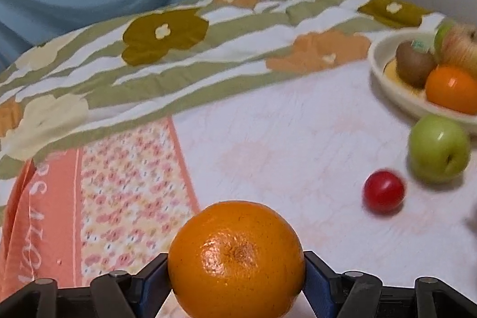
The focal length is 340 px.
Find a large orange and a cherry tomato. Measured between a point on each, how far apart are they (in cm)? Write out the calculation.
Large orange: pixel (235, 260), depth ≈ 12.1 cm
Cherry tomato: pixel (385, 190), depth ≈ 23.0 cm
Gap across the image ≈ 11.0 cm
Depth gap = 23.0 - 12.1 = 10.9 cm
Total distance = sqrt(gap across the image^2 + depth gap^2) = sqrt(11.0^2 + 10.9^2) = 15.5 cm
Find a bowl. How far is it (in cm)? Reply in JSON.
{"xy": [382, 52], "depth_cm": 35.6}
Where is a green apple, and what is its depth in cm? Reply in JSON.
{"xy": [438, 140], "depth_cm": 22.5}
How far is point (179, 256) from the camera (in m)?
0.13
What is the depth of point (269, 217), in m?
0.14
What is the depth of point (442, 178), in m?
0.23
